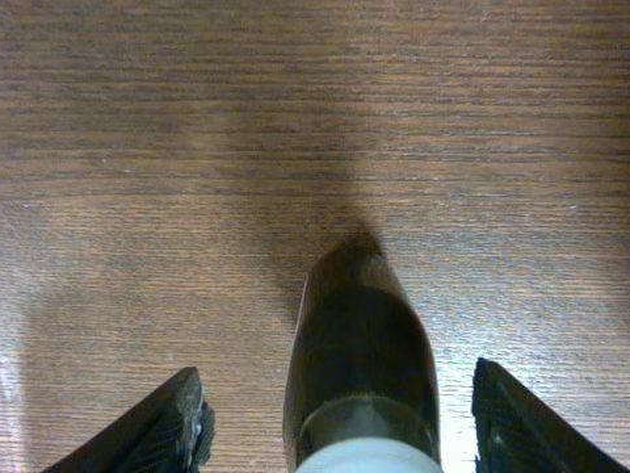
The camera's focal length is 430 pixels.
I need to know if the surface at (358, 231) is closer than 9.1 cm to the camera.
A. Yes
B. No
B
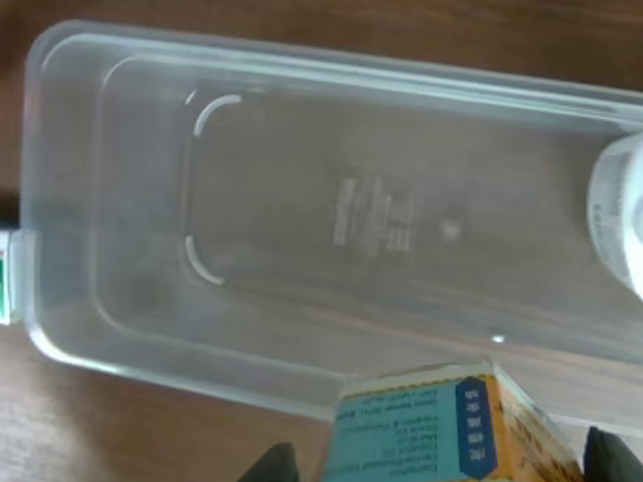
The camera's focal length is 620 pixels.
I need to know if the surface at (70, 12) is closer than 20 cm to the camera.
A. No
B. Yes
A
